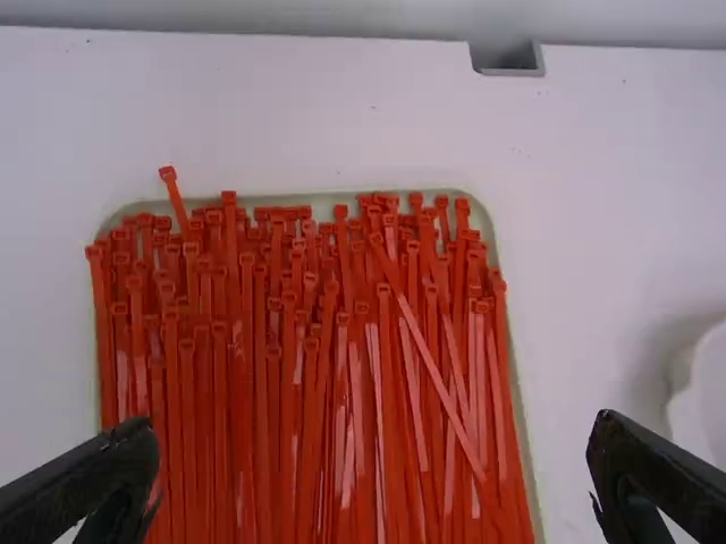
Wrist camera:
Query: How far would I have to move to get from the spot at pixel [179, 314] to the spot at pixel [148, 78] in a straight line? Give it in centimetres.
Result: 16.9 centimetres
Query: Give me the range from the camera to the spot at pixel [104, 175]. Give it in centimetres.
Result: 28.3 centimetres
Query: distance from camera to the spot at pixel [225, 306]? Give it in centimetres.
Result: 26.8 centimetres
Query: Give me the depth of the spot at pixel [179, 314]. Give it in centimetres.
Result: 26.1 centimetres
